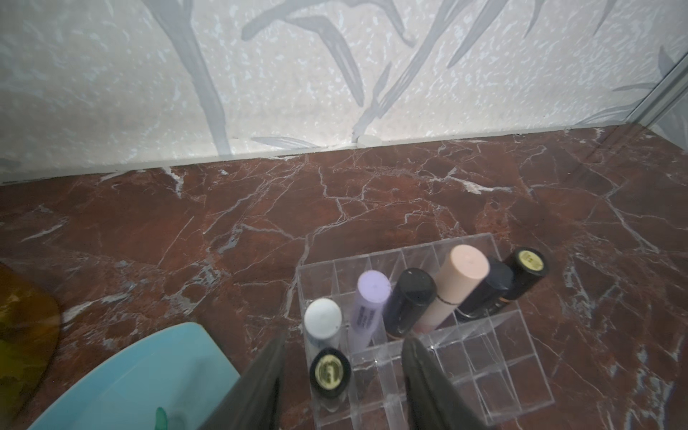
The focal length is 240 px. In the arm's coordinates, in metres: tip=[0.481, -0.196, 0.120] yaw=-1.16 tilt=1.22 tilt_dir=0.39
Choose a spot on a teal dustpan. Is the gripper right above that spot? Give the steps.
Teal dustpan: at (173, 372)
Where the gripper would land: (340, 364)
Offset right in the picture: about -0.116 m
Offset up in the picture: about 0.012 m, after correcting for the viewing angle (in raw pixels, the point is below the landing spot)
Picture right, in the arm's axes = (cos(yaw), sin(yaw)) = (cos(-1.16), sin(-1.16)) = (0.399, -0.917)
Picture up, in the arm's axes = (-sin(yaw), cos(yaw)) = (0.917, 0.399)
Move = offset right * picture right + offset up * picture up = -0.116 * (0.399, -0.917) + 0.012 * (0.917, 0.399) = (-0.035, 0.111) m
New position = tip + move = (0.481, -0.196) + (-0.035, 0.111) = (0.446, -0.085) m
Length of the move = sqrt((-0.035)^2 + 0.111^2) = 0.116 m
Lined up (within 0.02 m)? 0.116 >= 0.02, so no
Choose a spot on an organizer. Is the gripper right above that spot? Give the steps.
Organizer: at (483, 351)
Where the gripper would land: (340, 364)
Offset right in the picture: about 0.120 m
Offset up in the picture: about 0.027 m
Picture right, in the arm's axes = (cos(yaw), sin(yaw)) = (cos(-1.16), sin(-1.16)) = (0.399, -0.917)
Picture up, in the arm's axes = (-sin(yaw), cos(yaw)) = (0.917, 0.399)
Move = offset right * picture right + offset up * picture up = 0.120 * (0.399, -0.917) + 0.027 * (0.917, 0.399) = (0.073, -0.099) m
New position = tip + move = (0.481, -0.196) + (0.073, -0.099) = (0.554, -0.295) m
Length of the move = sqrt(0.073^2 + (-0.099)^2) = 0.123 m
Lined up (within 0.02 m)? 0.123 >= 0.02, so no
